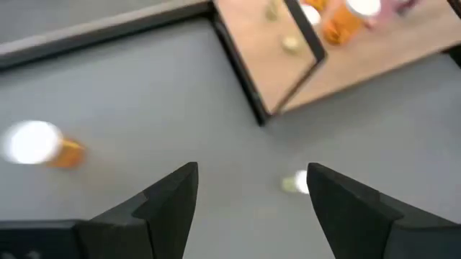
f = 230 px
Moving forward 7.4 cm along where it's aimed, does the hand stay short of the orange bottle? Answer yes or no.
Yes
